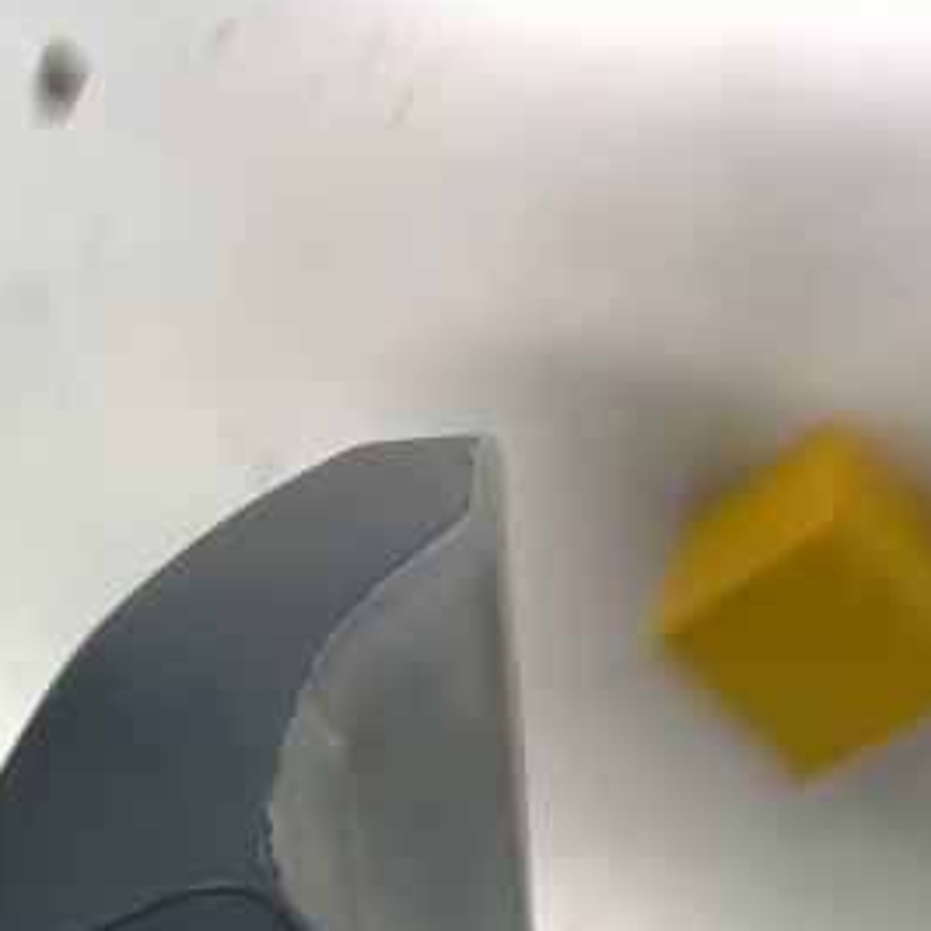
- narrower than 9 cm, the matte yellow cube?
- Yes.
